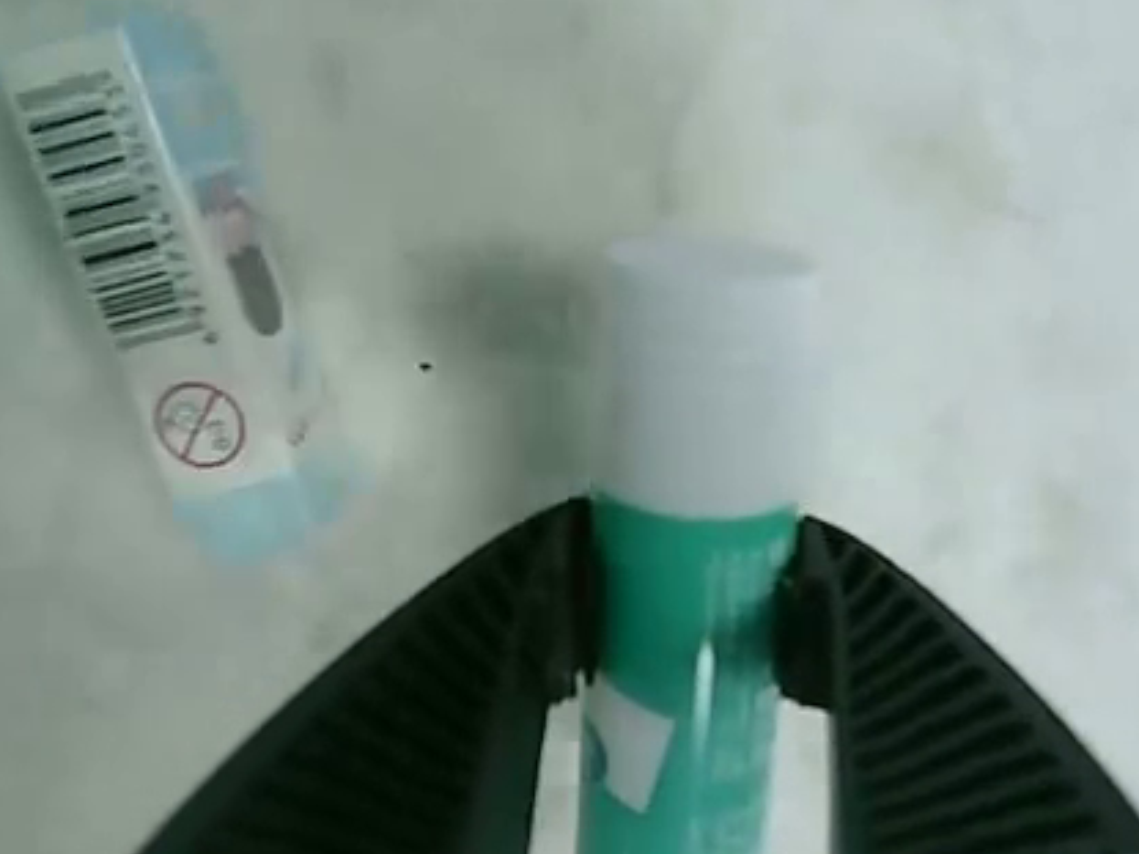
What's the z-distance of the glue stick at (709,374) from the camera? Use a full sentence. From where the picture was taken, the glue stick at (709,374) is about 5 inches away.
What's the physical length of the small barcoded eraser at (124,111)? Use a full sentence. Lengthwise, the small barcoded eraser at (124,111) comes in at around 2 inches.
